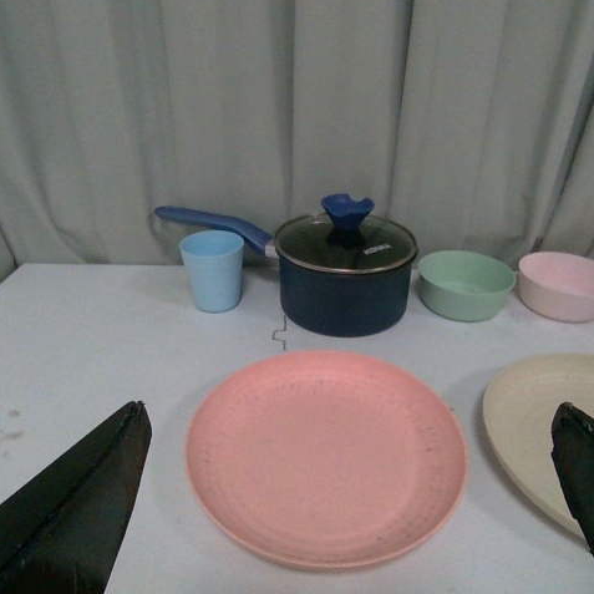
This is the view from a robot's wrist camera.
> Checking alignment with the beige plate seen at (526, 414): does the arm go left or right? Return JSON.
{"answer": "right"}
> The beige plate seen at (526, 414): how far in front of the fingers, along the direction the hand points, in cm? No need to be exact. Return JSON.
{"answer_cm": 26}
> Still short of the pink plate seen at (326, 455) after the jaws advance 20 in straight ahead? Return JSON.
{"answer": false}
